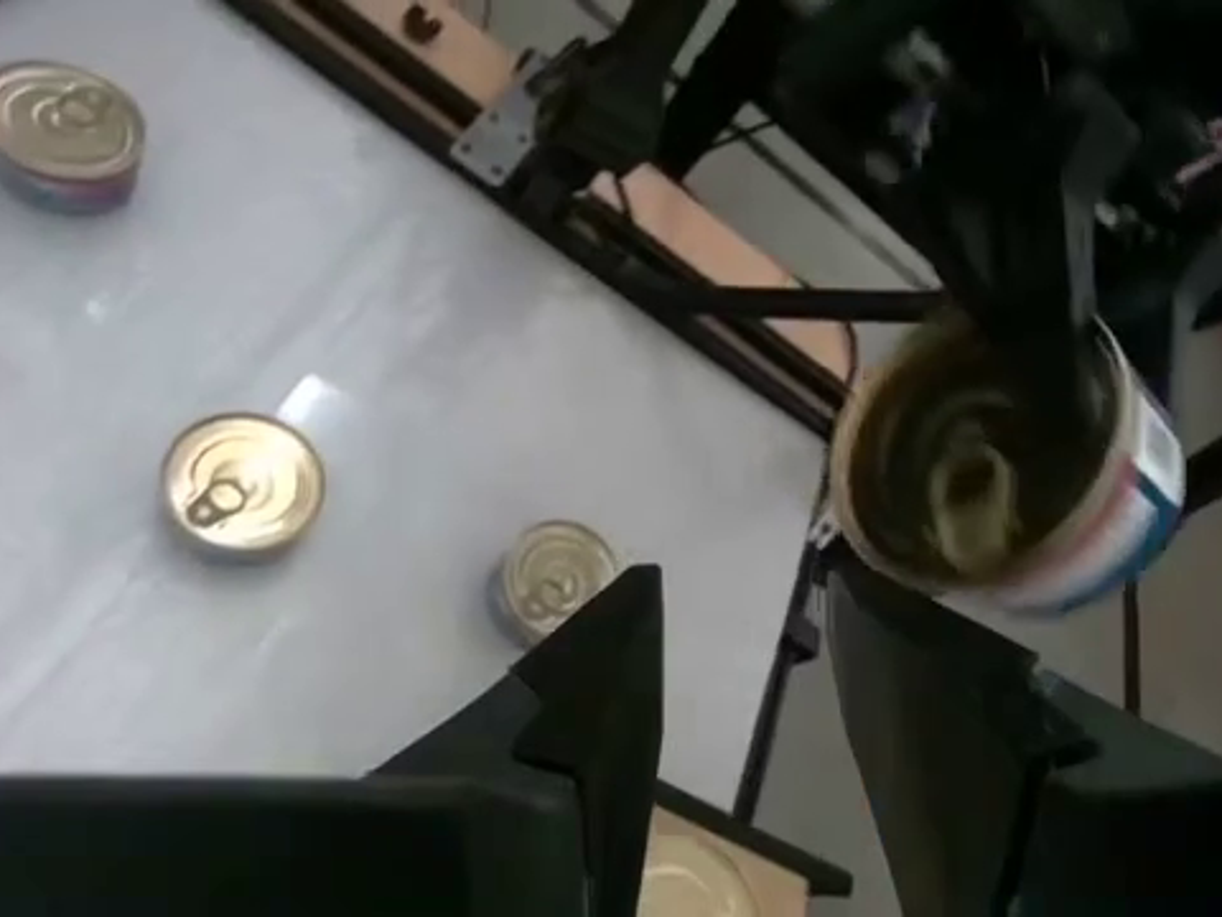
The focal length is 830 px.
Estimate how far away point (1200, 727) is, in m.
2.480
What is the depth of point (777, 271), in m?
0.881
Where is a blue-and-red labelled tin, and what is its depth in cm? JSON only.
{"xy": [1083, 551], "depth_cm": 20.3}
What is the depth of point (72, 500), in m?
0.460
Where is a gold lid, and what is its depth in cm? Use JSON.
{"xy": [240, 482], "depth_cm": 47.0}
